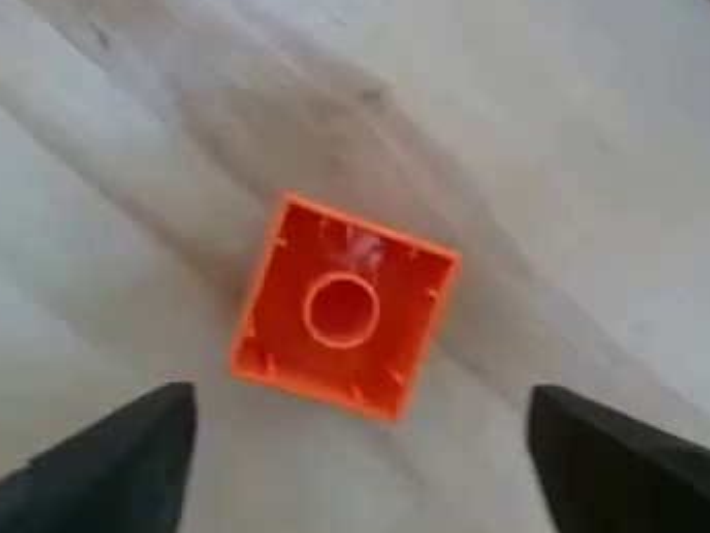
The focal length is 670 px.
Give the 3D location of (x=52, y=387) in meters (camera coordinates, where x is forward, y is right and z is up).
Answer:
(0.128, -0.060, -0.024)

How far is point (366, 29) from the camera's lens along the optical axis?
0.423ft

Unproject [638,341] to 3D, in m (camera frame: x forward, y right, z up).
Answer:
(0.146, 0.060, -0.016)

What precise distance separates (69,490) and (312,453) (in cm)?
7.6

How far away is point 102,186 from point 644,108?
0.108 m

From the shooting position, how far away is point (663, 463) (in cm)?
7.8

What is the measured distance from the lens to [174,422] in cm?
9.2

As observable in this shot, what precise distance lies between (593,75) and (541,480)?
80 millimetres

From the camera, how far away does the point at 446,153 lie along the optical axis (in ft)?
0.441

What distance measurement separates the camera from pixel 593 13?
0.136 metres

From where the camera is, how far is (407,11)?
0.130 m

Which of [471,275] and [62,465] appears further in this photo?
[471,275]

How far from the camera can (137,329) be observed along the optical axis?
5.08 inches

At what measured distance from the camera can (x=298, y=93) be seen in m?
0.128

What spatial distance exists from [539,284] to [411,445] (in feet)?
0.140

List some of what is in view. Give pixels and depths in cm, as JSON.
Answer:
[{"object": "small orange square block", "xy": [341, 310], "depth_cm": 12.9}]

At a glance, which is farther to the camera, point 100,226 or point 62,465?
point 100,226
